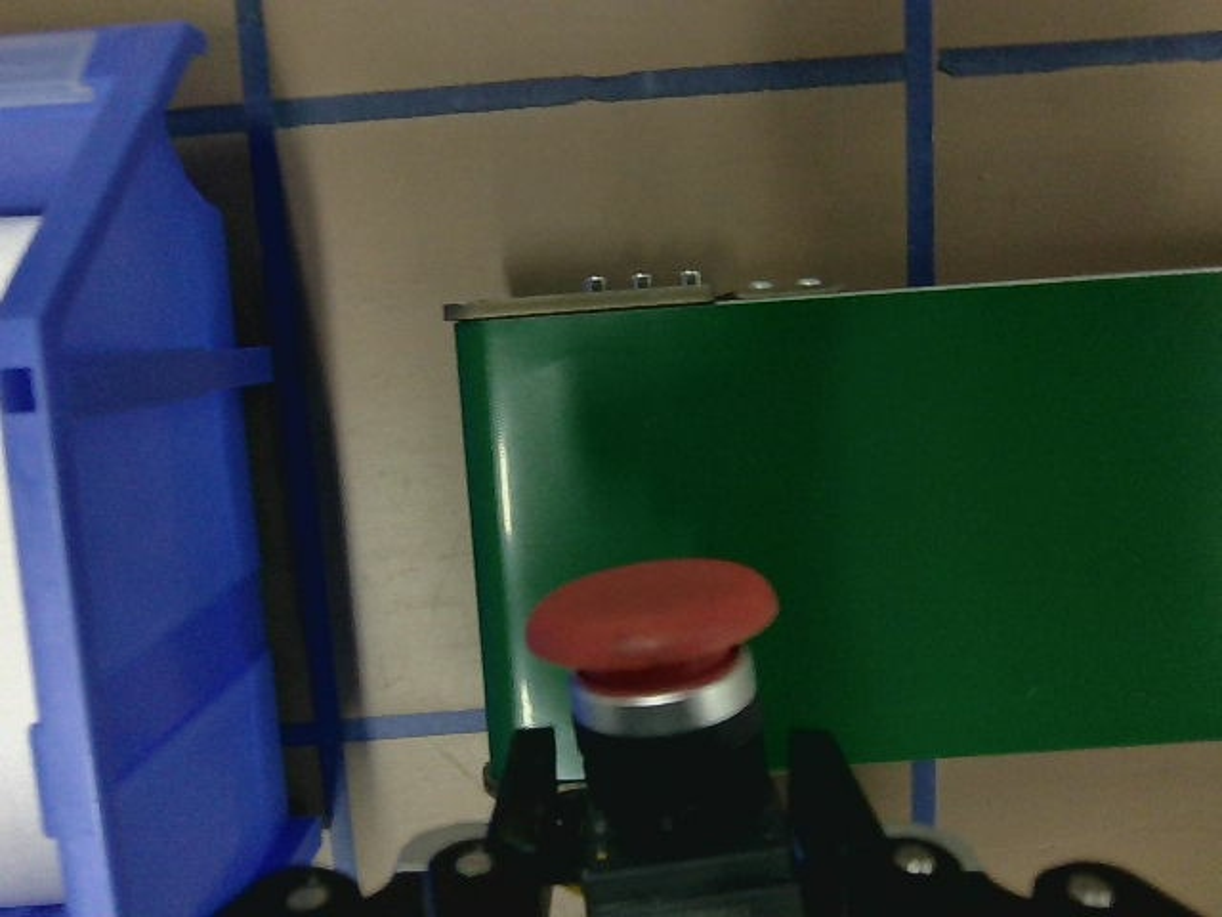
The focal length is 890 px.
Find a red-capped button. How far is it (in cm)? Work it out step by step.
Position in the image: (655, 621)
Endpoints: (529, 624), (768, 624)
Size in pixels = 768 − 529 = 239 px
Real size ≈ 4.1 cm
Depth = focal length × real size ÷ size in pixels = 890 × 4.1 ÷ 239 = 15.3 cm
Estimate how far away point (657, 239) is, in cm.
33.1
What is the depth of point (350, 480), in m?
0.345
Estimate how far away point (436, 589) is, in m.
0.352
